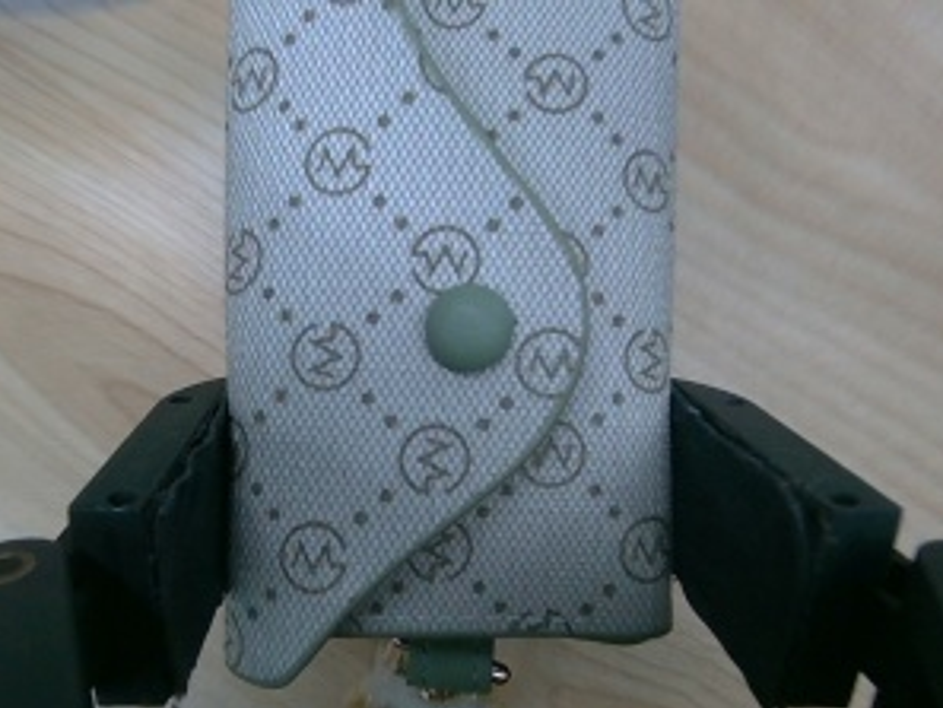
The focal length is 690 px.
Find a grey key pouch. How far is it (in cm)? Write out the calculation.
Position in the image: (449, 319)
Edges: (230, 342), (668, 342)
Apparent size = 668 - 230 = 438 px
Actual size ≈ 5.5 cm
Distance = focal length · actual size / apparent size = 690 · 5.5 / 438 = 8.7 cm
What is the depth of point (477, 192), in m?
0.08
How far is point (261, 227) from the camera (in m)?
0.08
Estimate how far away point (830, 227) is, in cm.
14.7
